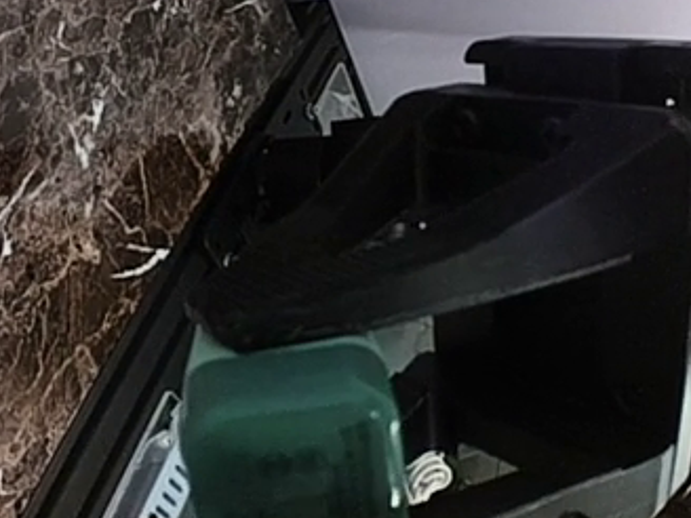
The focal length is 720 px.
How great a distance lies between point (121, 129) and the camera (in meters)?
0.428

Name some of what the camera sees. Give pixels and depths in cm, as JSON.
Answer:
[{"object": "adapter", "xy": [295, 487], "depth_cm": 8.3}]

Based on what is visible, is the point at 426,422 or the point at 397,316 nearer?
the point at 397,316

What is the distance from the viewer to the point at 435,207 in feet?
0.460

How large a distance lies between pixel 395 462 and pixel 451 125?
73mm

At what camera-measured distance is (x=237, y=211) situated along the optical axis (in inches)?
21.05

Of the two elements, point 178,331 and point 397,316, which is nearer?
point 397,316

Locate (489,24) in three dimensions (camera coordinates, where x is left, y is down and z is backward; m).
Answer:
(-0.138, -0.221, -0.653)

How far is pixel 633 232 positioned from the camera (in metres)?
0.108

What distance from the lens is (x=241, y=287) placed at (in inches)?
3.72

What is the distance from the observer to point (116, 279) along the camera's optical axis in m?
0.429

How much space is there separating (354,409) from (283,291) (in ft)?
0.064

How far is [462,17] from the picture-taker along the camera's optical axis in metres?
0.656

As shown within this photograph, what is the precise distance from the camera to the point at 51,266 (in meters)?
0.380

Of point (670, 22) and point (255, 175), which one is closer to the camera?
point (255, 175)

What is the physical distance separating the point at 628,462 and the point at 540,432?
0.063ft

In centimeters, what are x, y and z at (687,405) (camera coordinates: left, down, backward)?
(-6.6, 3.0, -12.8)
